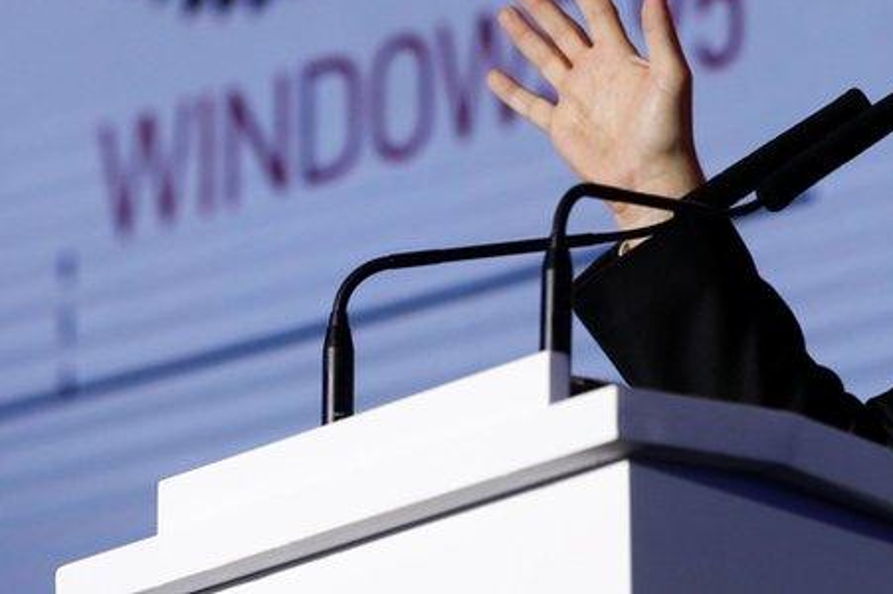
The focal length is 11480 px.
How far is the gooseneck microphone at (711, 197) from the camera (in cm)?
736.8
